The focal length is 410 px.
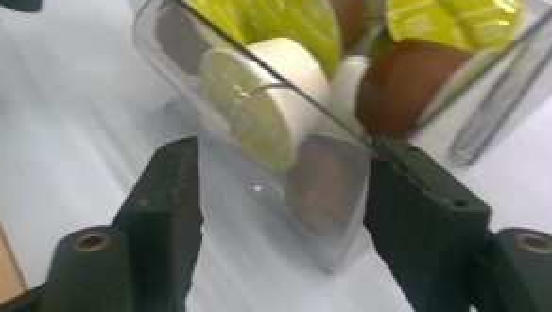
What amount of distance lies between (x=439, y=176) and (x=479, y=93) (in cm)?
7.4

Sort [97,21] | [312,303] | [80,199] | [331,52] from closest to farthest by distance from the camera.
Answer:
[331,52] → [312,303] → [80,199] → [97,21]

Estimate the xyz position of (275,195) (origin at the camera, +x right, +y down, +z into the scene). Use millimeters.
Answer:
(-1, 19, 196)

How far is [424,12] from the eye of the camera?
18.1 centimetres

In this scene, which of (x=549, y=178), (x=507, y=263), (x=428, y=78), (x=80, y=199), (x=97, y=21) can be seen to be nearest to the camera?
(x=507, y=263)

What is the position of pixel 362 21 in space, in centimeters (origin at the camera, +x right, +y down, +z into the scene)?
(3.6, -5.6, 17.3)

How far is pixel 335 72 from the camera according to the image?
0.532 ft

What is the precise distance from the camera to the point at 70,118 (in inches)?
9.31

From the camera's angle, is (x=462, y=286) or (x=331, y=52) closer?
(x=462, y=286)

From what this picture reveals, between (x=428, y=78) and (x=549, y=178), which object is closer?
(x=428, y=78)

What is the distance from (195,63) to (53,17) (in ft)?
0.692

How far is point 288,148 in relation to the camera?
0.479 feet

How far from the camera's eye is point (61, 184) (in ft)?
0.684

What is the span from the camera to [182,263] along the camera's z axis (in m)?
0.080

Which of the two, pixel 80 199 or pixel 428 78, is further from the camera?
pixel 80 199

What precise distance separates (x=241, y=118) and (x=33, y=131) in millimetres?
151

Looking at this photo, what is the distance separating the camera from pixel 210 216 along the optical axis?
0.202 meters

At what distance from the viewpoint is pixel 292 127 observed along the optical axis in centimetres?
13.6

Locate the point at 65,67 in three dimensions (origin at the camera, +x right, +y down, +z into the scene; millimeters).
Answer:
(-141, -60, 264)

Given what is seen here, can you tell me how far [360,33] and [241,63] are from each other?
66 mm

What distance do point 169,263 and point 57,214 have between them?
0.503 ft

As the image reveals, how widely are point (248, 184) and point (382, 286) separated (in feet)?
0.263

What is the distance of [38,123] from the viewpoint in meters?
0.233
